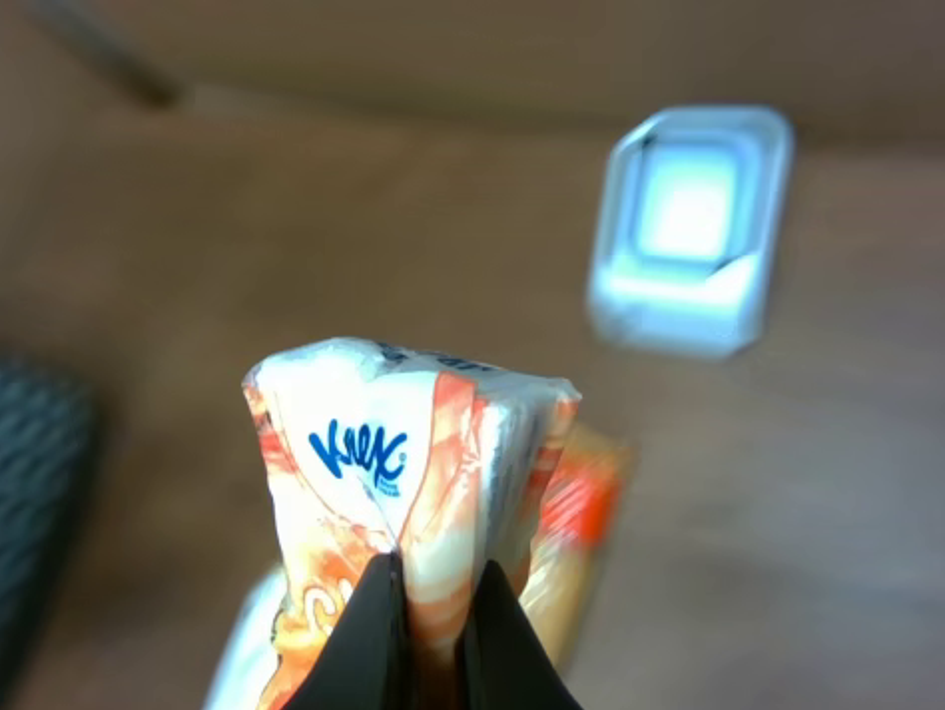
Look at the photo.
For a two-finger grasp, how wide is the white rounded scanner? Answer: 4.0 inches
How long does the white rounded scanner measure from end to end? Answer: 6.0 inches
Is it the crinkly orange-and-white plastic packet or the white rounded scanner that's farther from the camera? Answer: The white rounded scanner
